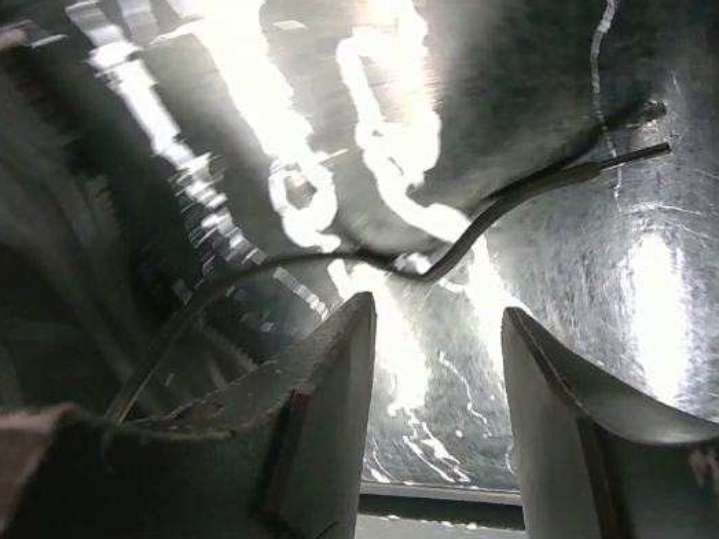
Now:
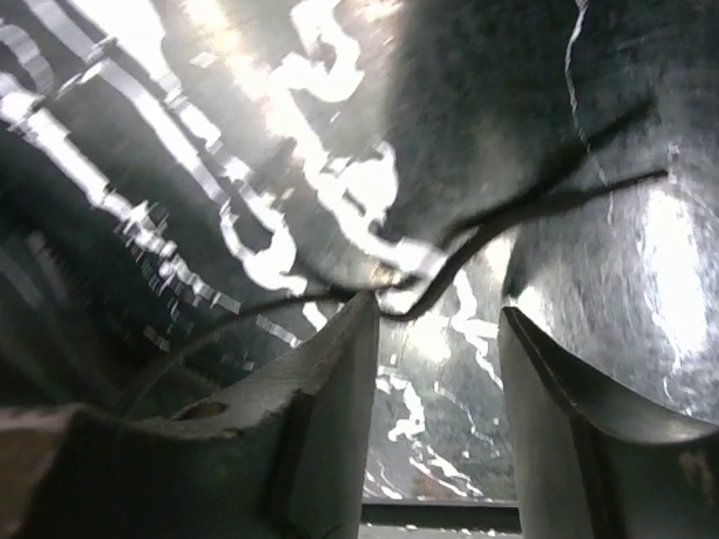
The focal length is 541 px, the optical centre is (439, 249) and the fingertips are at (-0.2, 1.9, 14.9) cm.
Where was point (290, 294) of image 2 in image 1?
[320, 252]
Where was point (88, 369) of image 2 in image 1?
[124, 311]
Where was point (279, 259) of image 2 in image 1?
[318, 216]
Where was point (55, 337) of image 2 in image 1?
[99, 277]
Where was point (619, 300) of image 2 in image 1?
[617, 276]
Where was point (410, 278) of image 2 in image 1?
[434, 241]
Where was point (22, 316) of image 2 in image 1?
[73, 252]
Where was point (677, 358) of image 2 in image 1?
[664, 337]
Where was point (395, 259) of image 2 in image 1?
[423, 221]
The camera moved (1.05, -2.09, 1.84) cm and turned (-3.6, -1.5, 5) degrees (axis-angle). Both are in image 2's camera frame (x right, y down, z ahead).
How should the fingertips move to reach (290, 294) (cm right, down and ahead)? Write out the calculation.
In image 1: (320, 252)
Lens distortion: small
Without the rotation = (320, 252) rotated by (3.6, 1.5, -5) degrees = (334, 228)
Shift in y = 228 - 294 = -66 px
Pixels from centre = 228 - 249 = -21 px
Depth = (focal length · move down - pixels from centre · move ahead) / shift = (541 · (-2.09) - (-21) · 1.84) / (-66) = (-1130.69 - (-38.64)) / (-66) = -1092.05 / (-66) = 16.5 cm
Right of the camera = (x - centre x) · depth / focal length = (290 - 439) · 16.5 / 541 = -4.5 cm
Down from the camera = (y - centre y) · depth / focal length = (294 - 249) · 16.5 / 541 = 1.4 cm
Offset = (right, down, depth) - fingertips = (-4.5, 1.4, 16.5) - (-0.2, 1.9, 14.9) = (-4.3, -0.5, 1.6) cm
Between the fingers? maybe
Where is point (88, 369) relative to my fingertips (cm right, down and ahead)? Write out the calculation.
In image 1: (124, 311)
Lens distortion: small
Without the rotation = (124, 311) rotated by (3.6, 1.5, -5) degrees = (150, 302)
Shift in y = 302 - 369 = -67 px
Pixels from centre = 302 - 249 = 53 px
Depth = (focal length · move down - pixels from centre · move ahead) / shift = (541 · (-2.09) - 53 · 1.84) / (-67) = (-1130.69 - 97.52) / (-67) = -1228.21 / (-67) = 18.3 cm
Right of the camera ≈ -12.0 cm
Down from the camera ≈ 4.1 cm
Offset = (right, down, depth) - fingertips = (-12.0, 4.1, 18.3) - (-0.2, 1.9, 14.9) = (-11.8, 2.2, 3.4) cm
Between the fingers? no
